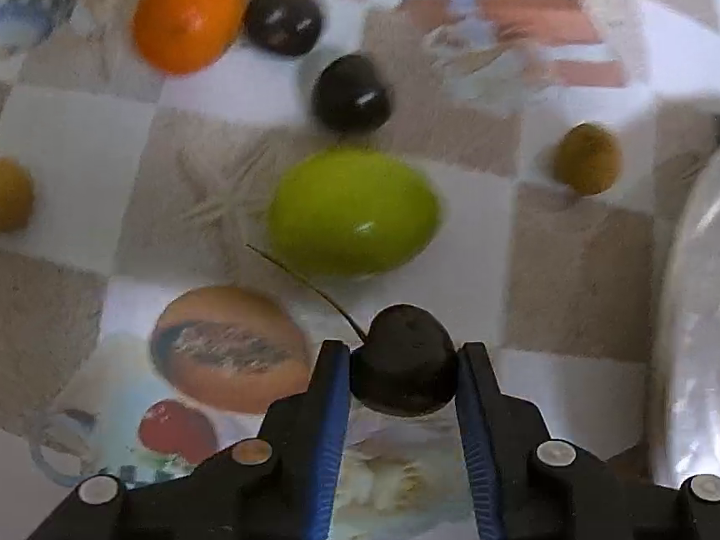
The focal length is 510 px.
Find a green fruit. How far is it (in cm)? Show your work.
Position in the image: (347, 211)
Opposite edges: (269, 207), (440, 217)
Size in the image = sqrt((440 - 269)**2 + (217 - 207)**2) = 171 px
True size ~ 4.9 cm
Distance from the camera = focal length * true size / size in the image = 510 * 4.9 / 171 = 14.6 cm
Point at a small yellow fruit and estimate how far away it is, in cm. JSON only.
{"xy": [1, 188], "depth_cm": 12.6}
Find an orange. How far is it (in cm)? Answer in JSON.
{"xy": [190, 12], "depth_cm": 13.8}
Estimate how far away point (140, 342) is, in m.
0.14
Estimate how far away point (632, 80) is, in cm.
21.0
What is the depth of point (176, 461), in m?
0.14
